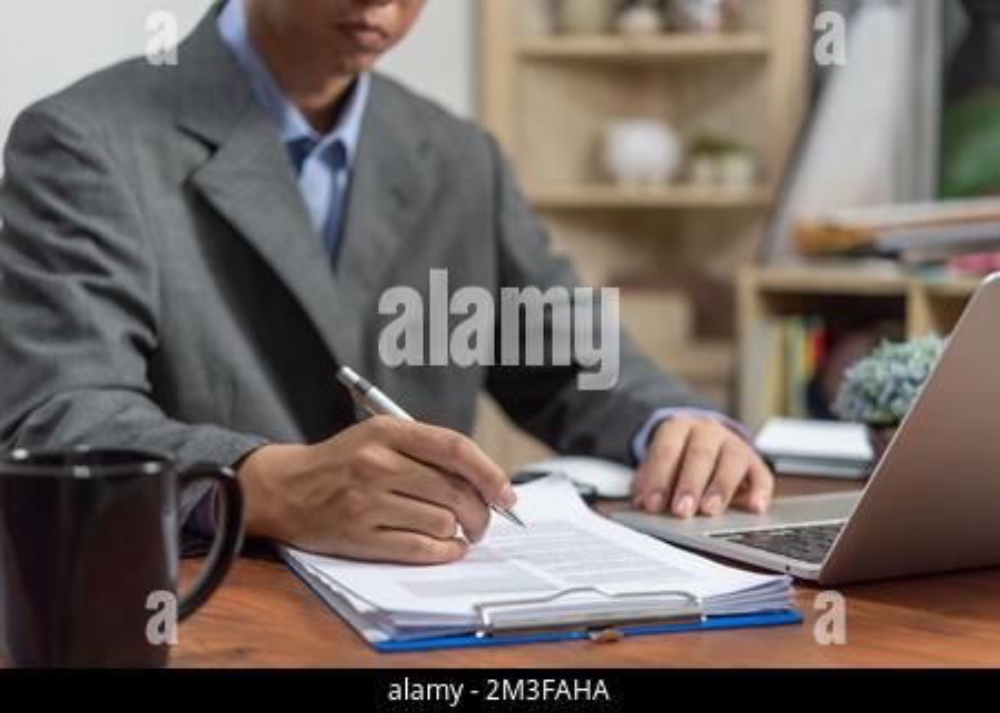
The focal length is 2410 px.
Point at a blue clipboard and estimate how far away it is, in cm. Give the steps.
Position in the image: (548, 633)
Endpoints: (290, 567), (802, 620)
Size in the image = √((802 - 290)² + (620 - 567)²) = 515 px
True size ≈ 28.2 cm
Depth = focal length × true size / size in the image = 2410 × 28.2 / 515 = 132.0 cm
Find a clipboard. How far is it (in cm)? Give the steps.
Position in the image: (562, 629)
Endpoints: (295, 571), (802, 620)
Size in the image = √((802 - 295)² + (620 - 571)²) = 509 px
True size ≈ 27.3 cm
Depth = focal length × true size / size in the image = 2410 × 27.3 / 509 = 129.3 cm
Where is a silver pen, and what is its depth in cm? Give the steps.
Position in the image: (395, 411)
Endpoints: (339, 368), (524, 526)
Size in the image = √((524 - 339)² + (526 - 368)²) = 243 px
True size ≈ 14.8 cm
Depth = focal length × true size / size in the image = 2410 × 14.8 / 243 = 146.8 cm
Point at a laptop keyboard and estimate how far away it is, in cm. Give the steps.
Position in the image: (789, 540)
Endpoints: (711, 535), (834, 540)
Size in the image = √((834 - 711)² + (540 - 535)²) = 123 px
True size ≈ 7.6 cm
Depth = focal length × true size / size in the image = 2410 × 7.6 / 123 = 148.9 cm
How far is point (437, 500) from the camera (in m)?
1.393
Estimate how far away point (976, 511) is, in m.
1.419
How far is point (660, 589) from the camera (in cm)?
133.1
